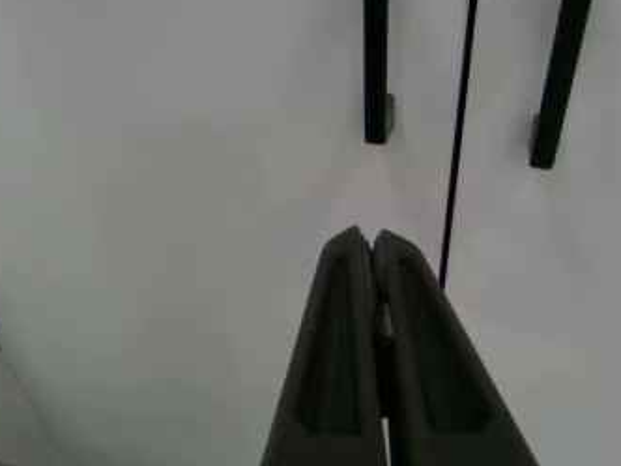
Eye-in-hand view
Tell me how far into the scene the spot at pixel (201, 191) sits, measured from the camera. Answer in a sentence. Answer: It's 0.364 m away.
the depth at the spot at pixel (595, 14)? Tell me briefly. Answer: Looks like 0.237 m.
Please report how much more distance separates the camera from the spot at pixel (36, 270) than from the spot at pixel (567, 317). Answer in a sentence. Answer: It's 0.136 m deeper.
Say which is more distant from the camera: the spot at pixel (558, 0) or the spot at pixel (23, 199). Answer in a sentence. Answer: The spot at pixel (23, 199) is the farther one.
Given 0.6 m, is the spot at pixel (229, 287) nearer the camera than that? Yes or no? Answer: Yes.
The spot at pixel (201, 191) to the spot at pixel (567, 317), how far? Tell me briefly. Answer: Estimated: 0.222 m.
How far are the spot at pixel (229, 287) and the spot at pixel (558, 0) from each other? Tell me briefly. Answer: Just about 0.260 m.
